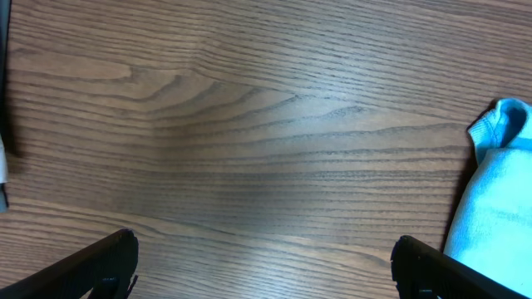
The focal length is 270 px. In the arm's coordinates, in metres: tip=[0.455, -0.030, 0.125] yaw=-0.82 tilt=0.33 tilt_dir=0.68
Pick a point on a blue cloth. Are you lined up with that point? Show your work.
Blue cloth: at (488, 244)
Where the gripper would land: (262, 170)
Error right in the picture: about 0.182 m
Error up in the picture: about -0.054 m
Picture right, in the arm's axes = (cos(yaw), sin(yaw)) = (cos(-0.82), sin(-0.82)) = (0.682, -0.731)
Picture up, in the arm's axes = (-sin(yaw), cos(yaw)) = (0.731, 0.682)
Move = error right * picture right + error up * picture up = 0.182 * (0.682, -0.731) + (-0.054) * (0.731, 0.682) = (0.085, -0.170) m
Goal = tip + move = (0.455, -0.030) + (0.085, -0.170) = (0.540, -0.200) m
Distance to move = sqrt(0.085^2 + (-0.170)^2) = 0.190 m
Lined up (within 0.02 m)? 0.190 >= 0.02, so no
